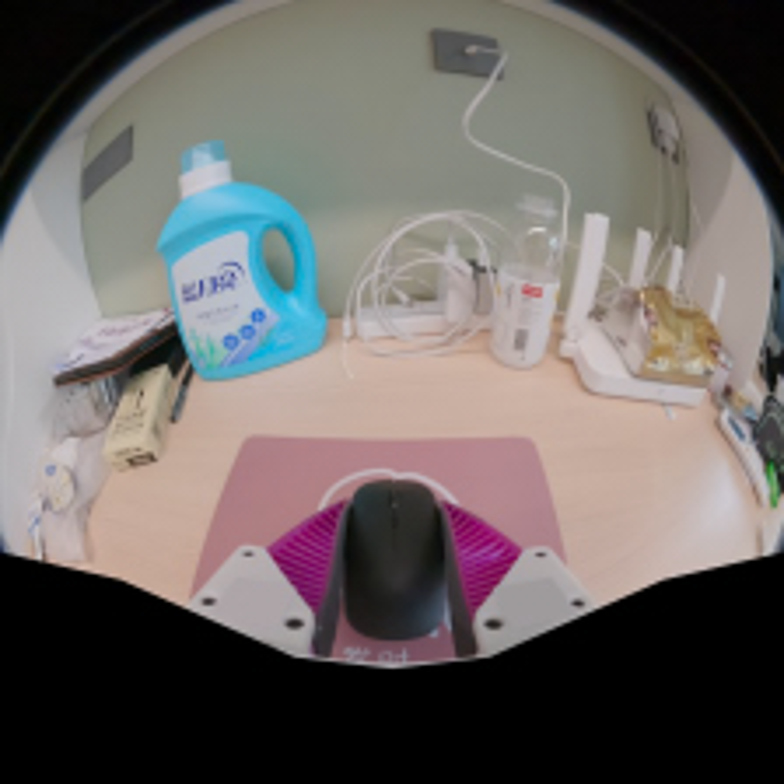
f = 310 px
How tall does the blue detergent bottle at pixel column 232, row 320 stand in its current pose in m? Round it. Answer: 0.25
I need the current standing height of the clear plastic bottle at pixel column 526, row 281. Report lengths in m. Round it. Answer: 0.18
